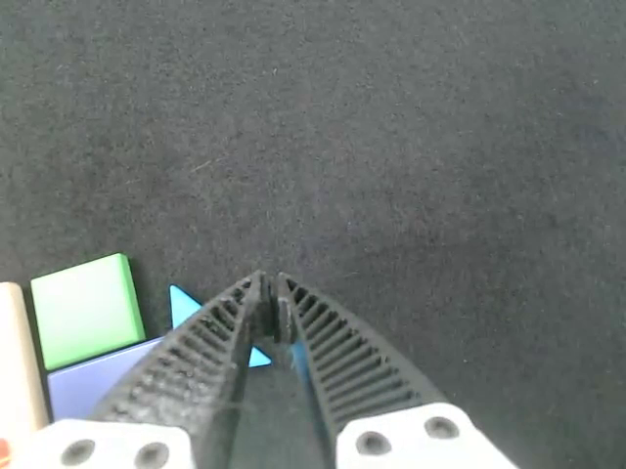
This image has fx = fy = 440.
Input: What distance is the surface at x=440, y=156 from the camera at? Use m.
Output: 0.190 m.
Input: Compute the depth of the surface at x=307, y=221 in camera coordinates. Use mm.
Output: 184 mm.
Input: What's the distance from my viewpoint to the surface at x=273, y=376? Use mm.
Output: 169 mm.
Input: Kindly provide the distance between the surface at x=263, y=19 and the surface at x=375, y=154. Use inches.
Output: 3.3 in.
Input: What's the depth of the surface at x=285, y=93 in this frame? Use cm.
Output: 19.9 cm.
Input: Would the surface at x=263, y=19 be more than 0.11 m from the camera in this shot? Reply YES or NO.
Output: YES.
